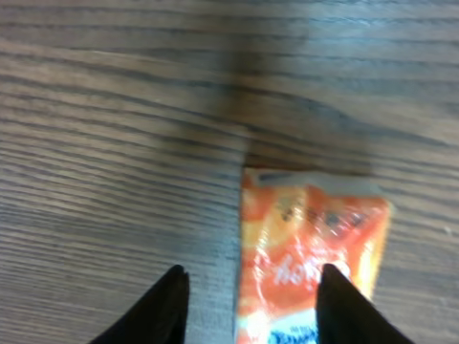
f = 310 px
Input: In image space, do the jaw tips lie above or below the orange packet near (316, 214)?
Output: Below.
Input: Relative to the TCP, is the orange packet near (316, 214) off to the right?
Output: Yes.
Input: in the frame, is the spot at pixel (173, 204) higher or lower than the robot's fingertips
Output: Higher.
